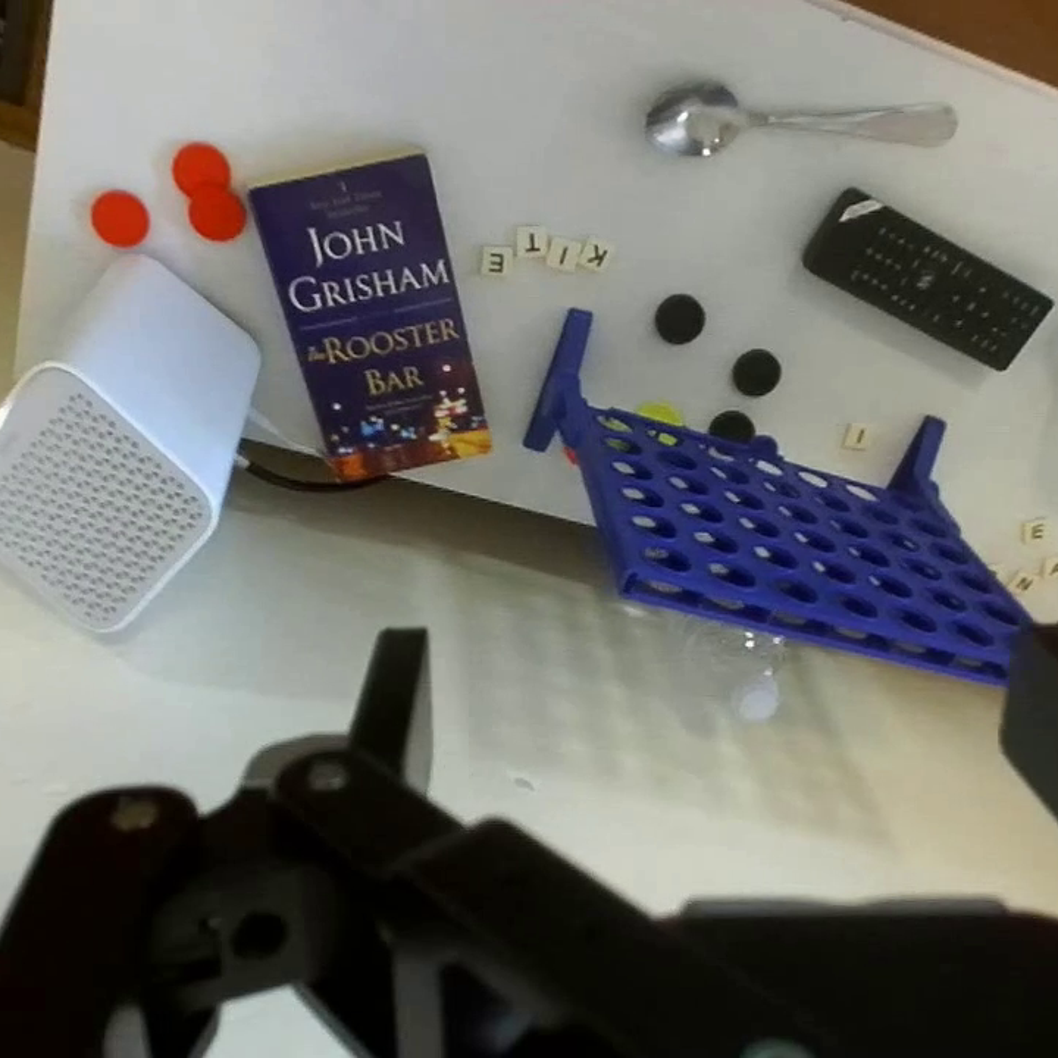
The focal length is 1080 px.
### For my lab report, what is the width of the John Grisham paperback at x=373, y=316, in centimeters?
Approx. 10.5 cm.

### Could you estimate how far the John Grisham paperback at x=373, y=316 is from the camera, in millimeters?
Approx. 652 mm.

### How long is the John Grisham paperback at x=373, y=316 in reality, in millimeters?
Approx. 189 mm.

